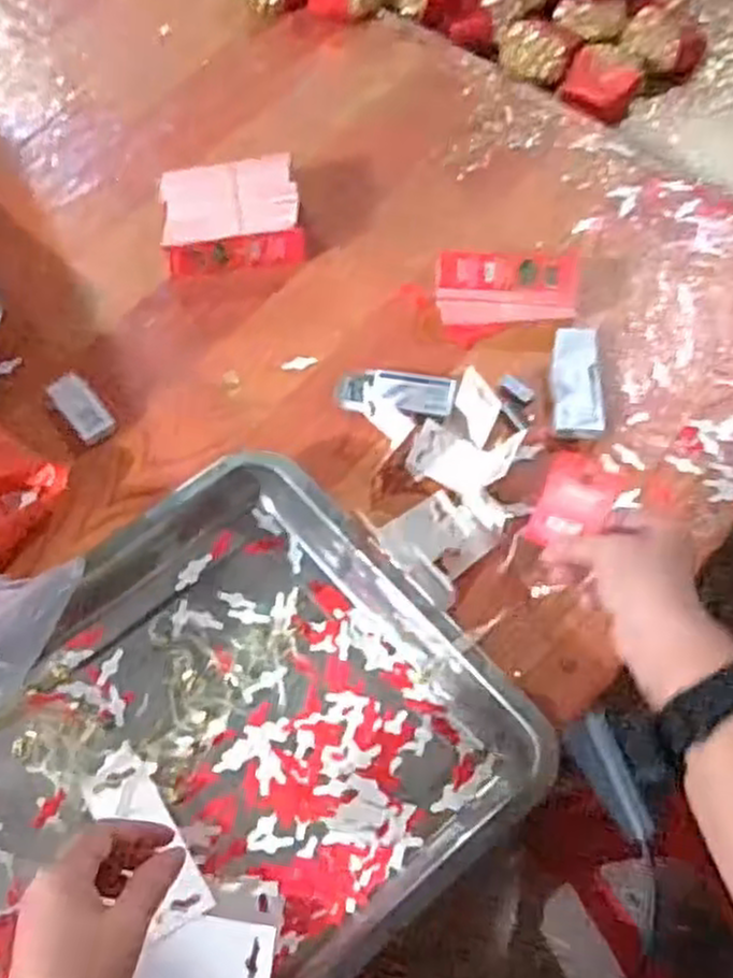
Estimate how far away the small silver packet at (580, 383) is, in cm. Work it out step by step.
Endpoints: (571, 327), (581, 440)
True size ≈ 9.7 cm
Size in the image = sqrt((581 - 571)^2 + (440 - 327)^2) = 113 px
Focal length ≈ 820 px
Distance from the camera = focal length * true size / size in the image = 820 * 9.7 / 113 = 70.4 cm
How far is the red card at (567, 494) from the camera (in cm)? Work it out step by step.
Endpoints: (584, 453), (543, 549)
True size ≈ 7.0 cm
Size in the image = sqrt((584 - 543)^2 + (549 - 453)^2) = 104 px
Distance from the camera = focal length * true size / size in the image = 820 * 7.0 / 104 = 55.2 cm
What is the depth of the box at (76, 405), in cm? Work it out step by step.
Endpoints: (55, 379), (107, 439)
True size ≈ 6.9 cm
Size in the image = sqrt((107 - 55)^2 + (439 - 379)^2) = 79 px
Distance from the camera = focal length * true size / size in the image = 820 * 6.9 / 79 = 71.6 cm
